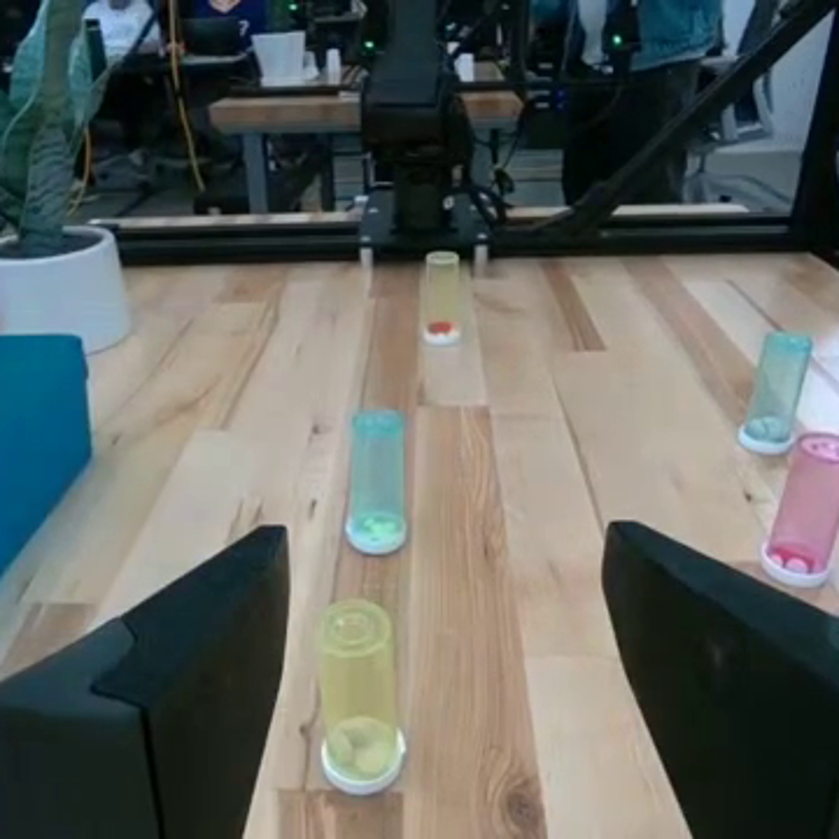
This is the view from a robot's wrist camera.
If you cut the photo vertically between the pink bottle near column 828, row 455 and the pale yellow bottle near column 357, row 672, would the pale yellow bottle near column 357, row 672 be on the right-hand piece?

no

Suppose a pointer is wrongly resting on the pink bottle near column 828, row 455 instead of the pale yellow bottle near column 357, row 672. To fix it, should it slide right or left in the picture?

left

